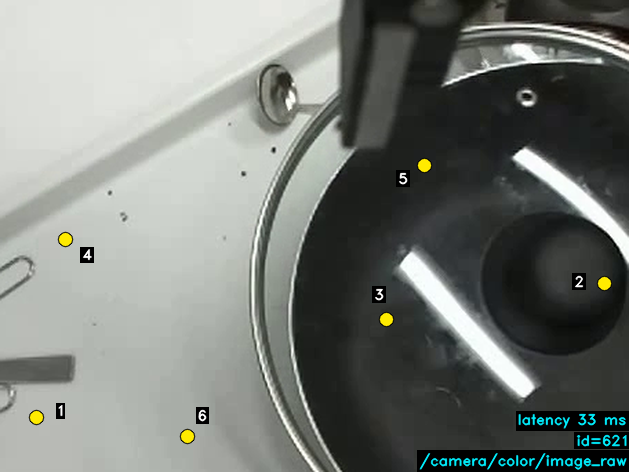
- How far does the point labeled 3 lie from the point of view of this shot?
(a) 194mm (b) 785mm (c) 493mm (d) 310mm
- c
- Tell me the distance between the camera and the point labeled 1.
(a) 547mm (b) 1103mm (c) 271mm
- a
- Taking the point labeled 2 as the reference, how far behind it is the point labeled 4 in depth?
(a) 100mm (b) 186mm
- b
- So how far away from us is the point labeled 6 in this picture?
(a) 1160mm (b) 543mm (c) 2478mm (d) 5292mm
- b
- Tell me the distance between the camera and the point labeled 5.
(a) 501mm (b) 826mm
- a
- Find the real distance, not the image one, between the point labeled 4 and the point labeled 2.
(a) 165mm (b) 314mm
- b
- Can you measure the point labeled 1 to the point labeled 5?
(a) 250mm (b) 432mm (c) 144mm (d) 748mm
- a
